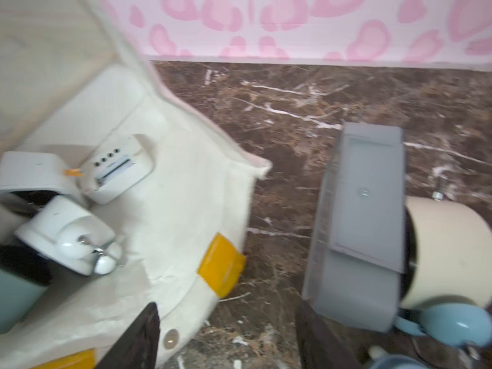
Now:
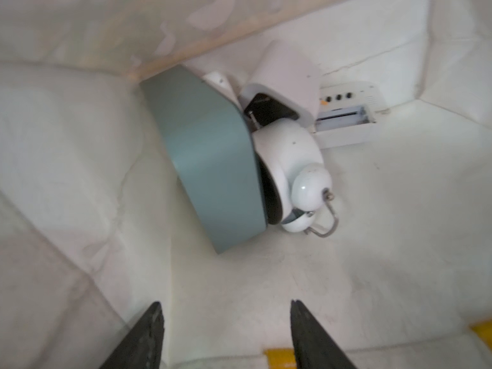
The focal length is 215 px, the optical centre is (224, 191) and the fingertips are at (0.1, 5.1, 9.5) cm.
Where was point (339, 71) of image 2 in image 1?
[112, 133]
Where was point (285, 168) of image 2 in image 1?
[50, 236]
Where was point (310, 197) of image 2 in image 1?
[71, 248]
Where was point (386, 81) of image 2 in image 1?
[149, 125]
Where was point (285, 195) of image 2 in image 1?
[60, 255]
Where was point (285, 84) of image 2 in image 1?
[19, 179]
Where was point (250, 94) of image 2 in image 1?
[6, 196]
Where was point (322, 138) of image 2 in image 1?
[108, 190]
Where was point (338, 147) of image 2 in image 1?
[132, 186]
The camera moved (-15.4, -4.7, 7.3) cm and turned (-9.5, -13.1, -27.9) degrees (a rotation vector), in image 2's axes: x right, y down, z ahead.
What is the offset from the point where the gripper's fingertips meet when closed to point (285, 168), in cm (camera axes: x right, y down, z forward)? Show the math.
In image 1: (50, 236)
Lens distortion: small
Corrected for the turn = (50, 236) rotated by (9.5, 13.1, 27.9) degrees = (124, 133)
Shift in x = 124 - 285 = -161 px
Pixels from centre = 124 - 224 = -100 px
Depth = (focal length * move right - pixels from centre * move ahead) / shift = (215 * (-15.4) - (-100) * 7.3) / (-161) = (-3311 - (-730)) / (-161) = -2581 / (-161) = 16.0 cm
Right of the camera = (x - centre x) * depth / focal length = (285 - 224) * 16.0 / 215 = 4.5 cm
Down from the camera = (y - centre y) * depth / focal length = (168 - 191) * 16.0 / 215 = -1.7 cm
From the fingertips = (right, down, depth) - fingertips = (4.5, -1.7, 16.0) - (0.1, 5.1, 9.5) = (4.4, -6.8, 6.5) cm
Between the fingers? no
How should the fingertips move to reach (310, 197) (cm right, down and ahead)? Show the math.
In image 1: (71, 248)
Lens distortion: small
Corrected for the turn = (71, 248) rotated by (9.5, 13.1, 27.9) degrees = (135, 151)
Shift in x = 135 - 310 = -175 px
Pixels from centre = 135 - 224 = -89 px
Depth = (focal length * move right - pixels from centre * move ahead) / shift = (215 * (-15.4) - (-89) * 7.3) / (-175) = (-3311 - (-649.7)) / (-175) = -2661.3 / (-175) = 15.2 cm
Right of the camera = (x - centre x) * depth / focal length = (310 - 224) * 15.2 / 215 = 6.1 cm
Down from the camera = (y - centre y) * depth / focal length = (197 - 191) * 15.2 / 215 = 0.4 cm
From the fingertips = (right, down, depth) - fingertips = (6.1, 0.4, 15.2) - (0.1, 5.1, 9.5) = (6.0, -4.7, 5.7) cm
Between the fingers? no
